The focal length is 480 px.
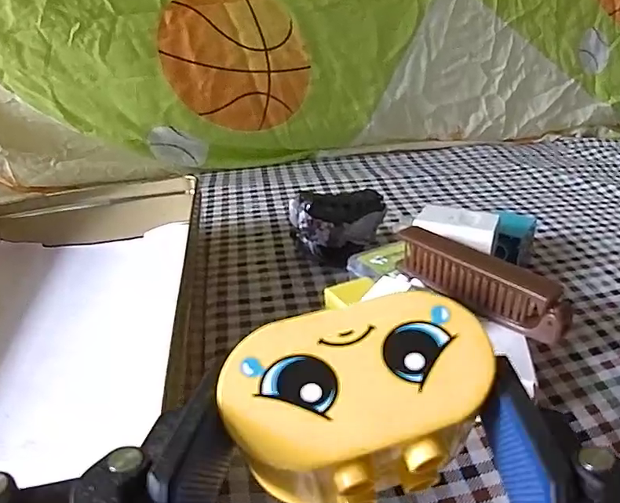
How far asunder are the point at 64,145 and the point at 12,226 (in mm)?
146

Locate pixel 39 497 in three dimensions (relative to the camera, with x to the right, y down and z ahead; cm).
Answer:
(-5.3, 4.6, 7.2)

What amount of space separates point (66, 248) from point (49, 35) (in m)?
0.218

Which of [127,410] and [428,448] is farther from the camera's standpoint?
[127,410]

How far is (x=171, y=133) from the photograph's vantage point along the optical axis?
474 mm

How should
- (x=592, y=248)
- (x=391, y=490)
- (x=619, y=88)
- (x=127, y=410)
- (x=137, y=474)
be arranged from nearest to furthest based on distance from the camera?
(x=137, y=474) < (x=391, y=490) < (x=127, y=410) < (x=592, y=248) < (x=619, y=88)

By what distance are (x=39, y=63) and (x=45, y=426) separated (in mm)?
371

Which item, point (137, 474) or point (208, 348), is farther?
point (208, 348)

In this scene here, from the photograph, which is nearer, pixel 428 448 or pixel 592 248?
pixel 428 448

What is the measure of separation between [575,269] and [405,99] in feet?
0.972

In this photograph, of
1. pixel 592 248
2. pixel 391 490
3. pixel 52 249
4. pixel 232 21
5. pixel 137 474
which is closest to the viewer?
pixel 137 474

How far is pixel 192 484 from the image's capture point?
8.0 centimetres

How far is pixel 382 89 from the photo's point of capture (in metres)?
0.500

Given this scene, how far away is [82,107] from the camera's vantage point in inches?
17.20

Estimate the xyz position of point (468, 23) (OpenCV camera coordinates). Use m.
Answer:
(0.179, -0.265, 0.489)

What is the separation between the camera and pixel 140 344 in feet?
0.798

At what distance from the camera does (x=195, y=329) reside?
0.737 ft

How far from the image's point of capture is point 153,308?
275 millimetres

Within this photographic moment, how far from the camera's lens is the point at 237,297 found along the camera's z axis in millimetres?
292

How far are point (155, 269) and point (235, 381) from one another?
0.239 meters

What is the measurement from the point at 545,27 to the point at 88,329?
0.598m

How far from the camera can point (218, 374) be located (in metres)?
0.104

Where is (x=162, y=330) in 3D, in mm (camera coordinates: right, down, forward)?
(-82, 43, 255)
